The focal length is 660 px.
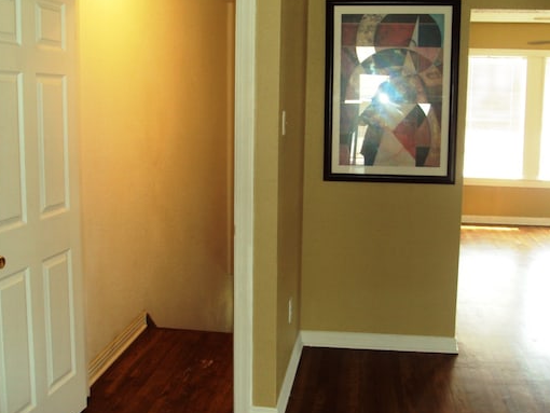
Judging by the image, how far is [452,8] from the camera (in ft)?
12.6

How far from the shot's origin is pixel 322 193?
161 inches

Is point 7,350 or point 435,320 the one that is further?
point 435,320

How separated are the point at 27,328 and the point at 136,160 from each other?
1.62m

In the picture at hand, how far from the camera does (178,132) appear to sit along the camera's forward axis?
4.80 metres

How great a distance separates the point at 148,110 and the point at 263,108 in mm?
1550

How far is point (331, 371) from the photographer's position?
3.80m

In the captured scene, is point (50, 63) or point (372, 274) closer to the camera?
point (50, 63)

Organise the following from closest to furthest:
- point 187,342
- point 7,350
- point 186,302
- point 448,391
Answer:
point 7,350 → point 448,391 → point 187,342 → point 186,302

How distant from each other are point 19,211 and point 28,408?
2.66 ft

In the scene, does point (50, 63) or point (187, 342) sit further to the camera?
point (187, 342)

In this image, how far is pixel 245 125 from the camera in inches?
116

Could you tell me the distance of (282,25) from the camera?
2.92m

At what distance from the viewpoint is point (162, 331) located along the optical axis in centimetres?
439

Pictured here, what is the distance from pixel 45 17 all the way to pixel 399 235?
2386 mm

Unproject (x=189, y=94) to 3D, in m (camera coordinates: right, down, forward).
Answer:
(-0.65, -0.85, 4.98)

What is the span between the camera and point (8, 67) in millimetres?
2490

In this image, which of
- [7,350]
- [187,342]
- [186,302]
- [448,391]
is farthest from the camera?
[186,302]

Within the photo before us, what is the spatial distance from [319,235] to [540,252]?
405 cm

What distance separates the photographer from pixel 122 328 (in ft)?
13.4

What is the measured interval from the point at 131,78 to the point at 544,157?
6572 millimetres

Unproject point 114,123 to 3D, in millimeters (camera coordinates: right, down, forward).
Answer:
(-927, -481, 3819)

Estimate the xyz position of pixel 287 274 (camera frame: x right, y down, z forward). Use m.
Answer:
(0.07, 0.36, 3.46)
